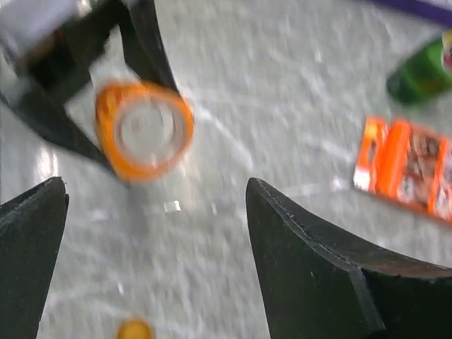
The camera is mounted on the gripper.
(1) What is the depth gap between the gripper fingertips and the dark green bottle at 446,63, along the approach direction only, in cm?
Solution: 26.3
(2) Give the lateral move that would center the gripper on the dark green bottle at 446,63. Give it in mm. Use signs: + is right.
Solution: +312
